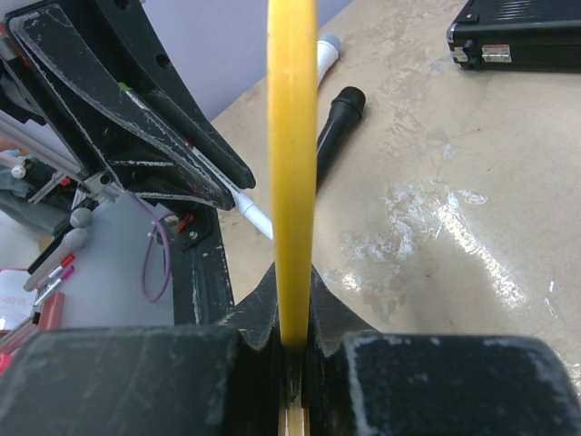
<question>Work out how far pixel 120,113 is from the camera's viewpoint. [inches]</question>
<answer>About 6.7 inches.</answer>
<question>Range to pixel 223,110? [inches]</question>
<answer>Looks like 33.7 inches.</answer>
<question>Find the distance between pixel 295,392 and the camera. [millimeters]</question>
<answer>Close to 101 millimeters.</answer>
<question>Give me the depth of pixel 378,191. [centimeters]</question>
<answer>Maybe 45.4 centimeters.</answer>
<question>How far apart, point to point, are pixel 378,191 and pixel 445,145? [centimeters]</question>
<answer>Best guess: 9.6 centimeters.</answer>
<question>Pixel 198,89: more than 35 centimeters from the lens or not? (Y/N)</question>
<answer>Y.</answer>
